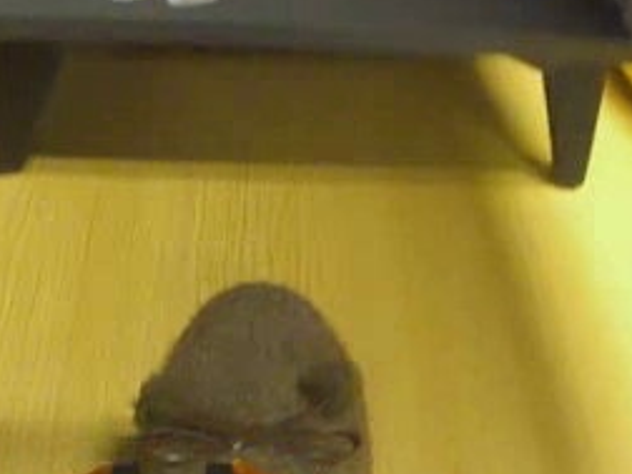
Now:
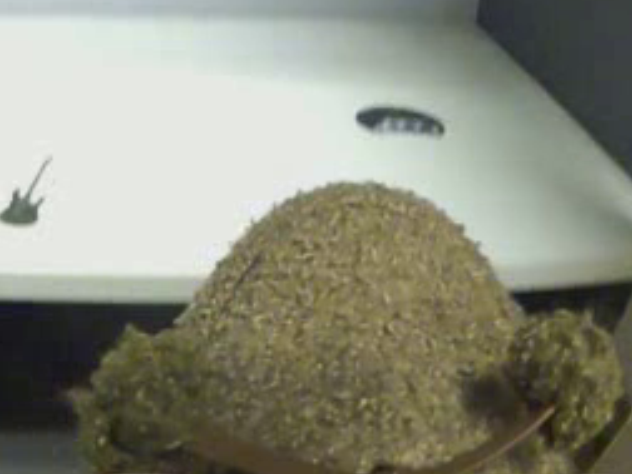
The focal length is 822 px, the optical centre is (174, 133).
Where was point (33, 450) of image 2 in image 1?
out of view
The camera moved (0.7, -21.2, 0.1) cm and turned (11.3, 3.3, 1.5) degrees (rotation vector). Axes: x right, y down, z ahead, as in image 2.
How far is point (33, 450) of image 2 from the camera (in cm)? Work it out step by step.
Match in image 1: out of view, so can't triangulate
Estimated depth ~ 40.0 cm
